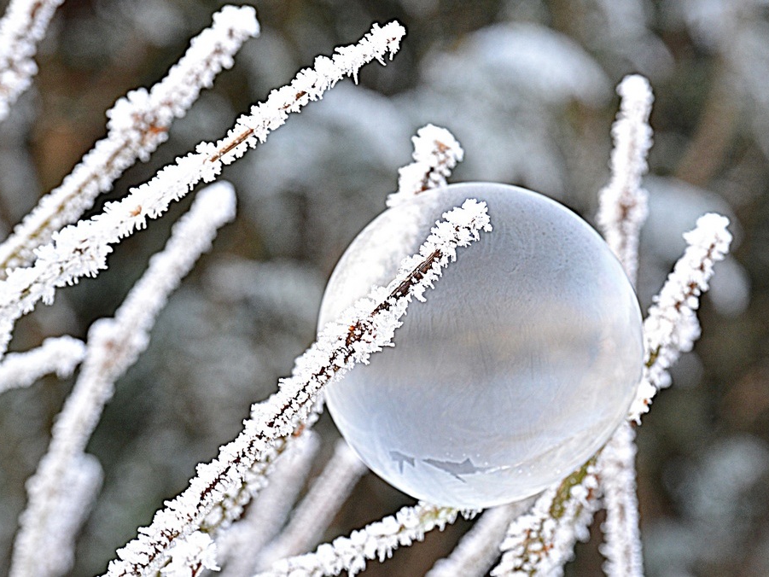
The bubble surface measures five centimetres across.
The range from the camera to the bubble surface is twenty-two centimetres.
